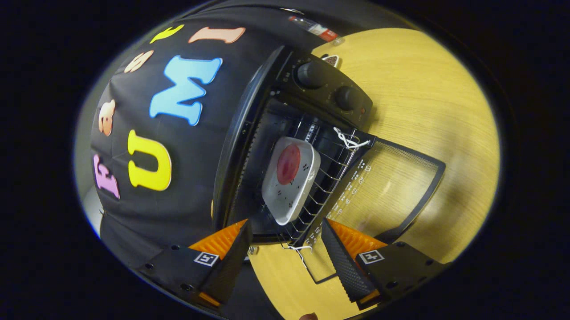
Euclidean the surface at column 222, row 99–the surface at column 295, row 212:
56 cm.
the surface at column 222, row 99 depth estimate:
50 cm.
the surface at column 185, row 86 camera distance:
40 cm.
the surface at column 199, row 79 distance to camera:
41 cm.
